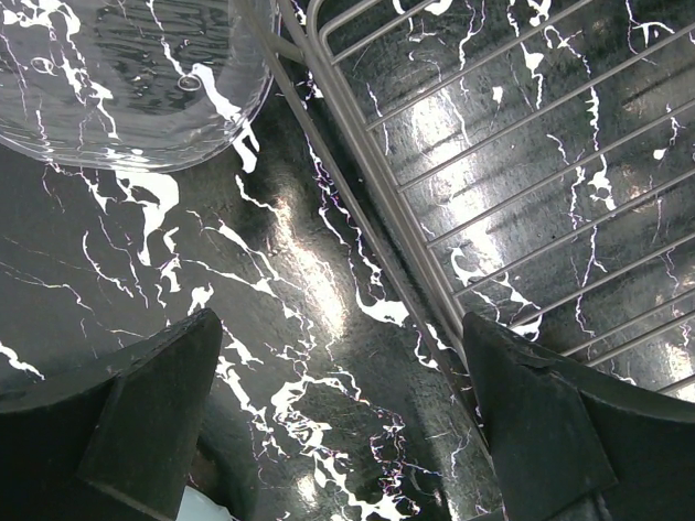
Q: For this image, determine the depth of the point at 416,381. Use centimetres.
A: 25.4 centimetres
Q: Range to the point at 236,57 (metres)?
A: 0.191 metres
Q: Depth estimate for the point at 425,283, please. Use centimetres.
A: 23.2 centimetres
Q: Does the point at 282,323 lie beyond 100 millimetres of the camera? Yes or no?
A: yes
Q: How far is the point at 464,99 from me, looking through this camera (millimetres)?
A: 201 millimetres
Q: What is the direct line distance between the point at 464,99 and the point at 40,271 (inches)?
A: 9.1 inches
